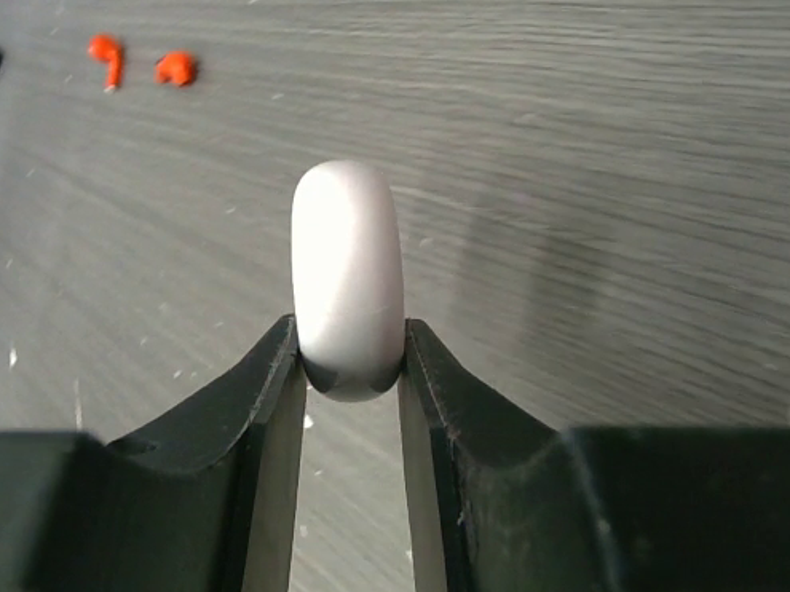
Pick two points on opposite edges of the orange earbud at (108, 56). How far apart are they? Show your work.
True span ≈ 3.0 cm
Edges: (99, 36), (121, 84)
Apparent span = sqrt((121 - 99)^2 + (84 - 36)^2) = 53 px
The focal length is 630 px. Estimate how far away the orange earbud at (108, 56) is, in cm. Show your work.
Distance from the camera = focal length * true span / apparent span = 630 * 3.0 / 53 = 35.7 cm
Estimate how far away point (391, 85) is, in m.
0.218
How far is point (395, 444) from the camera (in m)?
0.198
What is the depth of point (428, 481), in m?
0.076
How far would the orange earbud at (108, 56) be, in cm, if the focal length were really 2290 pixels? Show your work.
Distance from the camera = focal length * true span / apparent span = 2290 * 3.0 / 53 = 129.6 cm
